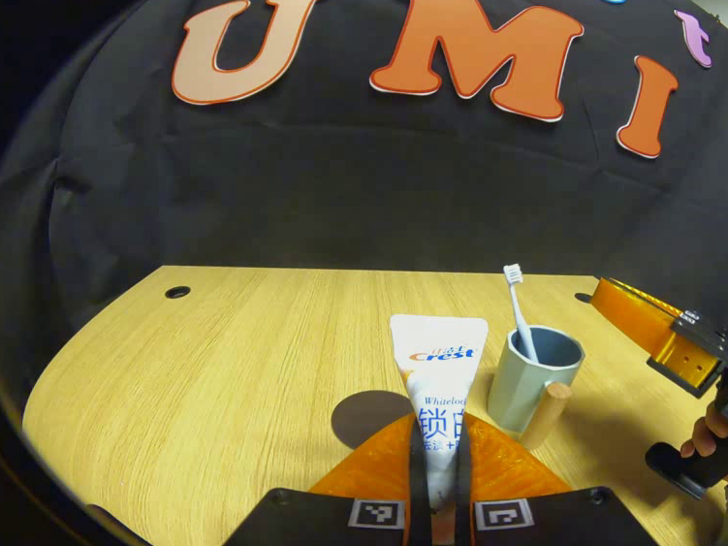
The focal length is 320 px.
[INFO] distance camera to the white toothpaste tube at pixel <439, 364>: 5 in.
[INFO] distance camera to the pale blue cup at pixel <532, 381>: 9 in.
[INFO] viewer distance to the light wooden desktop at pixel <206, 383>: 14 in.
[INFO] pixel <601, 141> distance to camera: 19 in.
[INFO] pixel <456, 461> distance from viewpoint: 4 in.
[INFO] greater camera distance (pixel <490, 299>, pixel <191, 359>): Pixel <490, 299>.
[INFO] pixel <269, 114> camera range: 19 in.
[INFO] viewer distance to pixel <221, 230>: 24 in.
